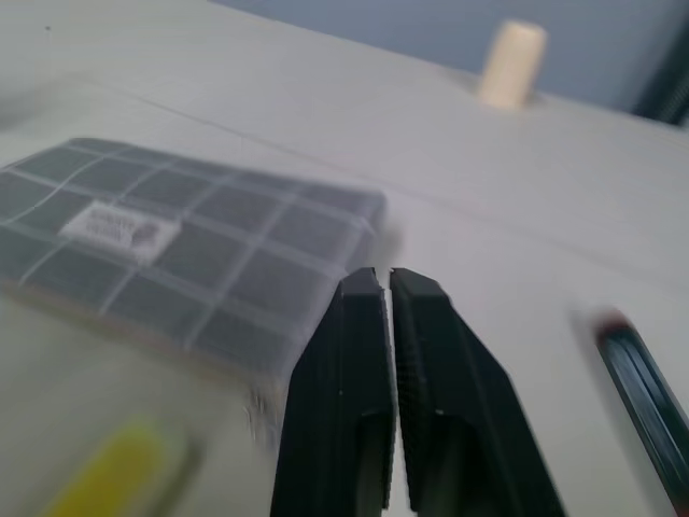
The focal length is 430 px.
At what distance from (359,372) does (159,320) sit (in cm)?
13.2

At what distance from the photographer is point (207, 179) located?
246 mm

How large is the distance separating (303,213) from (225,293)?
0.068m

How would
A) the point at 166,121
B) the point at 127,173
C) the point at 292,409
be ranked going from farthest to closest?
the point at 166,121 > the point at 127,173 > the point at 292,409

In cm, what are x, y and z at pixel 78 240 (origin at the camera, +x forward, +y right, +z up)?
(20.1, -12.4, 0.8)

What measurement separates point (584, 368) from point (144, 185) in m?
0.256

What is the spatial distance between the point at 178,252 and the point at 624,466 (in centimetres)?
21.7

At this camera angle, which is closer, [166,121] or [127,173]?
[127,173]

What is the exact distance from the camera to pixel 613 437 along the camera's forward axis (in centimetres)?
18.9

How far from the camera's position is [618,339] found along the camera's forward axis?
211 mm

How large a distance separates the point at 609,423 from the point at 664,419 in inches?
0.85

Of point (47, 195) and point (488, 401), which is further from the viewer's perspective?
point (47, 195)

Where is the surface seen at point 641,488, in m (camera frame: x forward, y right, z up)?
(0.172, 0.124, -0.094)

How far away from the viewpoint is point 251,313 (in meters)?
0.174

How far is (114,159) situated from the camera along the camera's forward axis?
0.258 m

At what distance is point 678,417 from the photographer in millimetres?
182

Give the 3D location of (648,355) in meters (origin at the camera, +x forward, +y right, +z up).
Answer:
(0.205, 0.151, -0.048)

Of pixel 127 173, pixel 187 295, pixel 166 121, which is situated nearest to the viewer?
pixel 187 295

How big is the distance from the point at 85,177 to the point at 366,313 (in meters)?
0.230

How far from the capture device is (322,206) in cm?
23.8

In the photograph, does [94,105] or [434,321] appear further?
[94,105]

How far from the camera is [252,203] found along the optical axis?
230 millimetres

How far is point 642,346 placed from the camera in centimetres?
20.9
